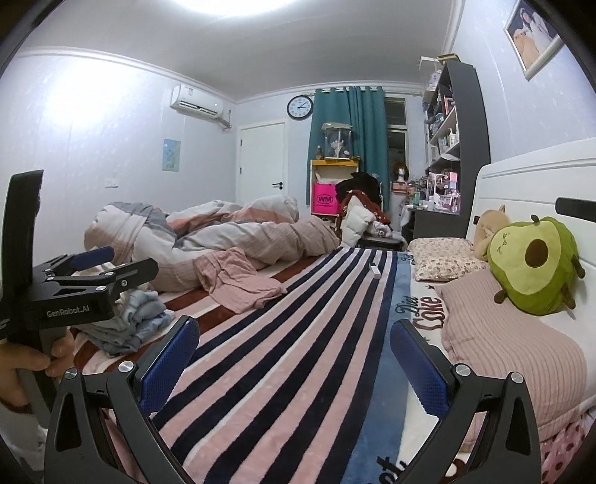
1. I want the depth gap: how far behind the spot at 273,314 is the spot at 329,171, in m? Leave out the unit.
2.28
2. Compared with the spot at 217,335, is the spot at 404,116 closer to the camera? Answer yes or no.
No.
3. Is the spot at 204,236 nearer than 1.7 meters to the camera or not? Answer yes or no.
Yes.
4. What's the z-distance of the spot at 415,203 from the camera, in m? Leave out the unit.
1.57
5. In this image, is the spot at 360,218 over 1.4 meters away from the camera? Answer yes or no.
Yes.
